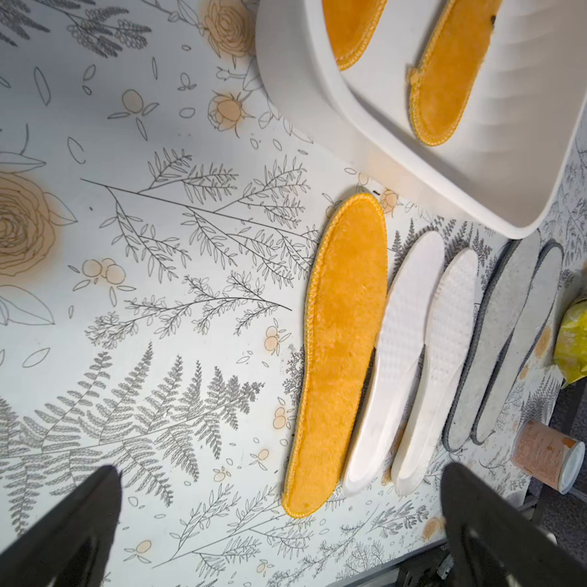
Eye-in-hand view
Is the orange insole near <345, 306> beyond where the jaws end up after a 8 cm advance along their pointing direction? Return a boolean.
true
By how much, and which way, is the orange insole near <345, 306> off to the side of the gripper?
My estimate is 5.1 cm right.
